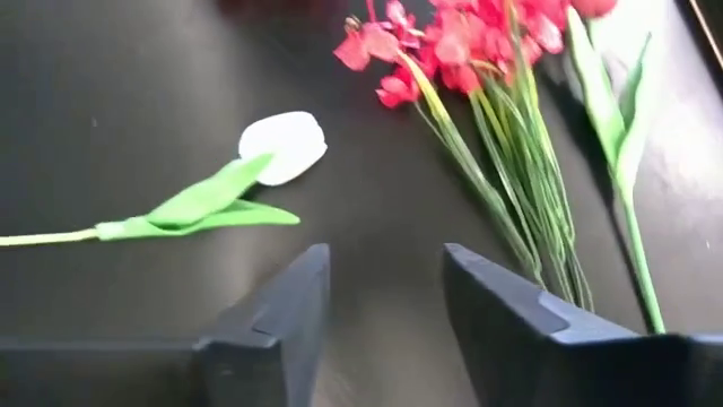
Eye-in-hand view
depth to the leaf near [209, 196] (centimetres):
18.8
width of the leaf near [209, 196] in scene (centimetres):
1.7
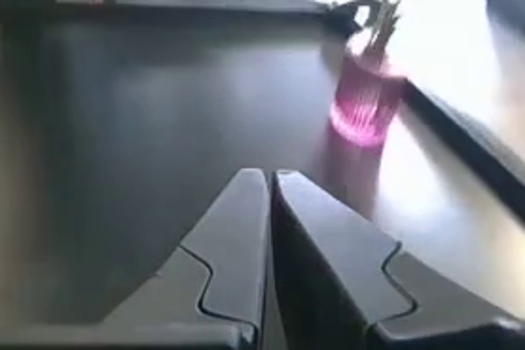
depth to the small purple vase near [366, 103] (centimetres):
49.3
width of the small purple vase near [366, 103] in scene (centimetres):
5.1
